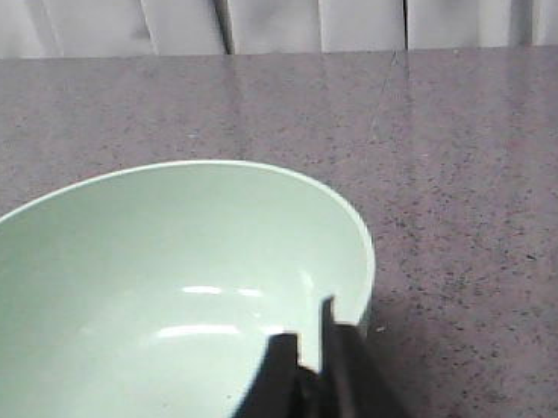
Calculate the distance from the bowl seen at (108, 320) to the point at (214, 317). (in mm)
56 mm.

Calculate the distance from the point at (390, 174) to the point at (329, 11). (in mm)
279 mm.

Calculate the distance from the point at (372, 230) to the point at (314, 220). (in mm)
137 mm.

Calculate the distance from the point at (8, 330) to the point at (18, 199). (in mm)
248 mm.

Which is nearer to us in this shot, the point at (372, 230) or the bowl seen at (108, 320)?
The bowl seen at (108, 320).

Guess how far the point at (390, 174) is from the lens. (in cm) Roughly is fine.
55 cm.

